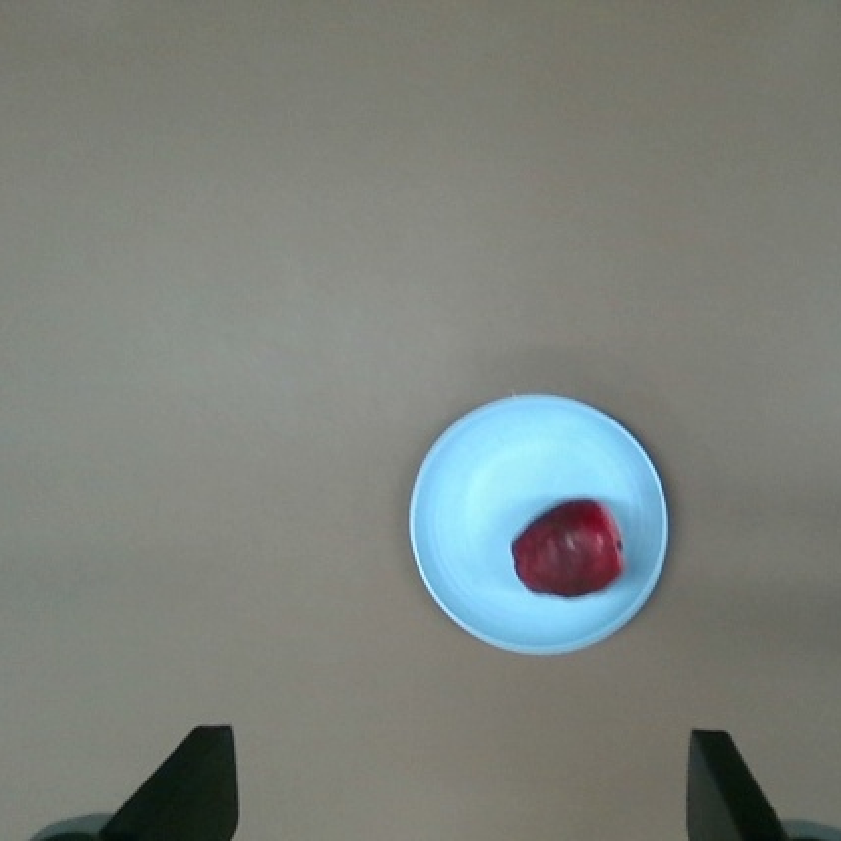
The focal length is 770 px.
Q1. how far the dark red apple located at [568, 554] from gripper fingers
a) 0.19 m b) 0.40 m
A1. b

